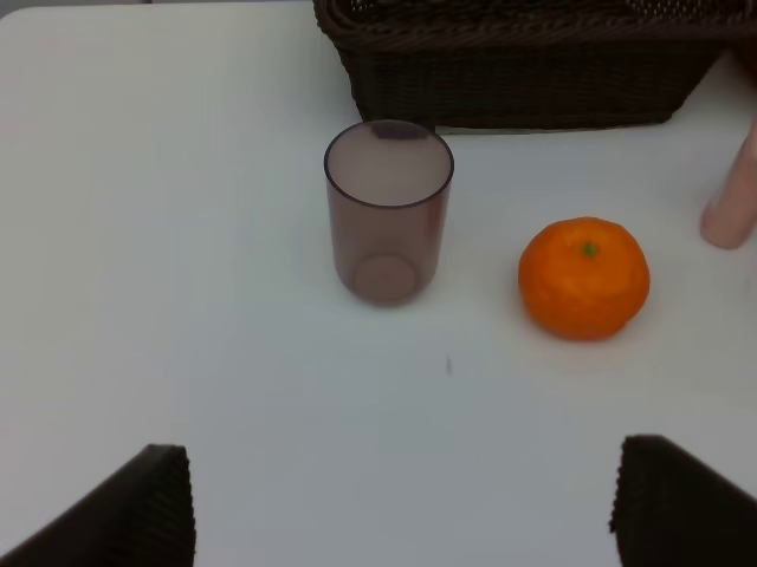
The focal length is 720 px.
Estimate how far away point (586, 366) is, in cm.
42.3
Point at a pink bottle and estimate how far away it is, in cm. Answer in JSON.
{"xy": [735, 201], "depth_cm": 45.3}
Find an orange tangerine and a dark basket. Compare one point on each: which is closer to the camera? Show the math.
Orange tangerine: at (584, 279), depth ≈ 40.1 cm
Dark basket: at (521, 83), depth ≈ 49.5 cm
Comparison: 40.1 < 49.5
Closer: orange tangerine
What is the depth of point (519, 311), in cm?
44.6
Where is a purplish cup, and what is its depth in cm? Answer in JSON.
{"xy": [388, 210], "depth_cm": 36.7}
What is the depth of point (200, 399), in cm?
40.4
